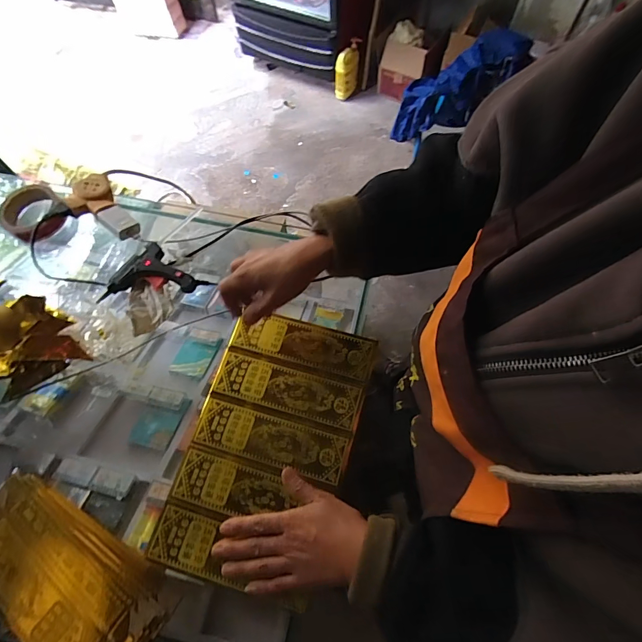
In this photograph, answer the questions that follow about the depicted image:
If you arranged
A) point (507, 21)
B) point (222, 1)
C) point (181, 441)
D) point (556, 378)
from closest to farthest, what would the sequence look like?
point (556, 378)
point (181, 441)
point (507, 21)
point (222, 1)

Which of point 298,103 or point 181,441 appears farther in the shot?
point 298,103

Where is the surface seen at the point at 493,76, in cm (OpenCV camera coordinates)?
(57.2, -81.2, 126.6)

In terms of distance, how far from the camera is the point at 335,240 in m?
0.402

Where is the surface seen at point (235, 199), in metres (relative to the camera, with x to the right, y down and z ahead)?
(-0.368, -0.522, 1.632)

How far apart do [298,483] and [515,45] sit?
1485 millimetres

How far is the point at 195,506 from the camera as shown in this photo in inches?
17.52

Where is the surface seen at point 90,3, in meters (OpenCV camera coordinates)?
(-1.224, -1.688, 2.028)

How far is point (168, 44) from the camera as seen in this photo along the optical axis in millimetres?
1925

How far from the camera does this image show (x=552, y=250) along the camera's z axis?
0.231 metres

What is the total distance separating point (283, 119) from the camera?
1779mm

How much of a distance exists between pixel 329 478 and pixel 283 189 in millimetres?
1439

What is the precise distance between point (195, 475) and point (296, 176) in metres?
1.475

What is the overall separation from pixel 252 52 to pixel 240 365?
6.211 feet

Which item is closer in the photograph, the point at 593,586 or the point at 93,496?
the point at 593,586

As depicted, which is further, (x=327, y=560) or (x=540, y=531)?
(x=327, y=560)

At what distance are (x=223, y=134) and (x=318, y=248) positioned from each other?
162.8 cm

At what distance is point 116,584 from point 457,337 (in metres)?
0.456

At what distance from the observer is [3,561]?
1.427 ft

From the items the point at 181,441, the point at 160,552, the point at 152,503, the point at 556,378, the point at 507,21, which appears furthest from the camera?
the point at 507,21

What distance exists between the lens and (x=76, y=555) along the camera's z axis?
1.427ft

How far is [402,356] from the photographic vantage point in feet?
4.541

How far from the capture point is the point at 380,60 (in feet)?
5.862
